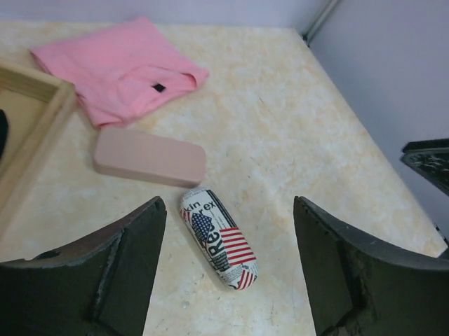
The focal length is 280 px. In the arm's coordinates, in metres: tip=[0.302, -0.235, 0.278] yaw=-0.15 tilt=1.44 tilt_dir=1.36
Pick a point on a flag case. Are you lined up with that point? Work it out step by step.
Flag case: at (218, 238)
Going straight down, the gripper lands at: (160, 281)
Gap right in the picture ≈ 0.068 m
Gap up in the picture ≈ 0.055 m
Picture right, in the arm's axes = (cos(yaw), sin(yaw)) = (cos(-0.15), sin(-0.15)) = (0.989, -0.149)
Picture up, in the arm's axes = (-sin(yaw), cos(yaw)) = (0.149, 0.989)
Move = gap right × picture right + gap up × picture up = 0.068 × (0.989, -0.149) + 0.055 × (0.149, 0.989) = (0.075, 0.044) m
Target = tip + move = (0.302, -0.235) + (0.075, 0.044) = (0.377, -0.191) m
Distance to move = √(0.075² + 0.044²) = 0.087 m
Lined up (within 0.02 m)? 0.087 ≥ 0.02, so no
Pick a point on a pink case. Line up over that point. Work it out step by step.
Pink case: at (149, 157)
Going straight down, the gripper lands at: (160, 281)
Gap right in the picture ≈ -0.042 m
Gap up in the picture ≈ 0.167 m
Picture right, in the arm's axes = (cos(yaw), sin(yaw)) = (cos(-0.15), sin(-0.15)) = (0.989, -0.149)
Picture up, in the arm's axes = (-sin(yaw), cos(yaw)) = (0.149, 0.989)
Move = gap right × picture right + gap up × picture up = -0.042 × (0.989, -0.149) + 0.167 × (0.149, 0.989) = (-0.017, 0.171) m
Target = tip + move = (0.302, -0.235) + (-0.017, 0.171) = (0.285, -0.064) m
Distance to move = √((-0.017)² + 0.171²) = 0.172 m
Lined up to begin with (within 0.02 m)? 0.172 ≥ 0.02, so no
